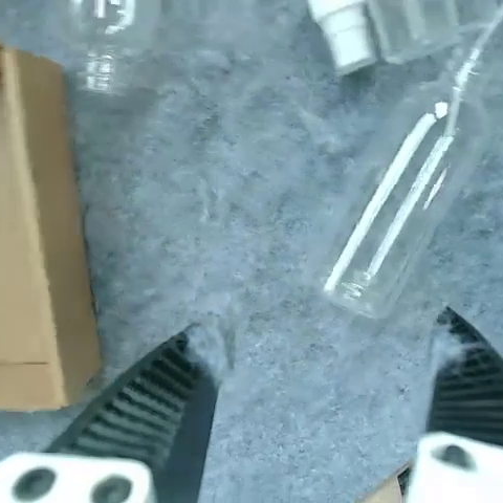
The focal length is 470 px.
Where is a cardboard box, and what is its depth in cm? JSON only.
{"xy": [33, 210], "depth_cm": 20.7}
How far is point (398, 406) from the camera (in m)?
0.239
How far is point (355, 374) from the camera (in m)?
0.238
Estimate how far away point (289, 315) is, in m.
0.236
